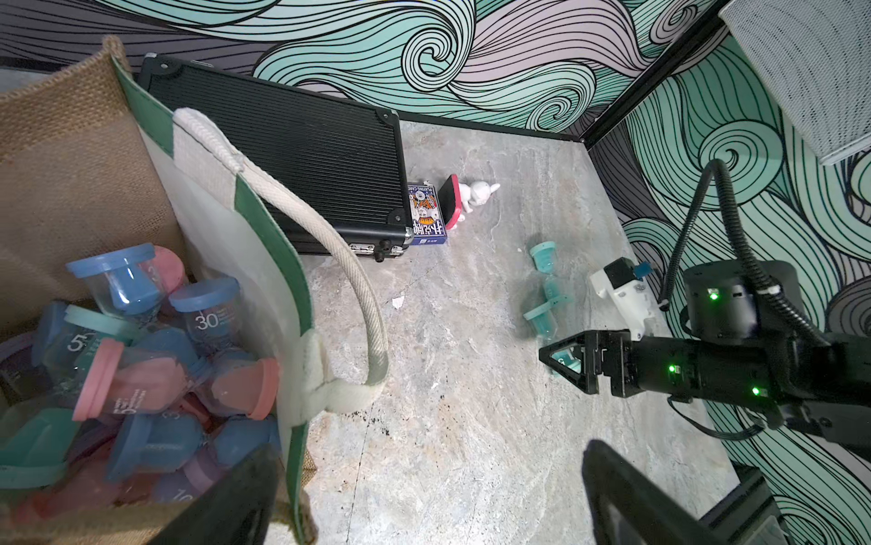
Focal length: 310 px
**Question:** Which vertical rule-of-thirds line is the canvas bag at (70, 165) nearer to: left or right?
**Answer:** left

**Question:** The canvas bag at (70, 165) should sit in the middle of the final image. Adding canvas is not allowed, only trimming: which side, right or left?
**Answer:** right

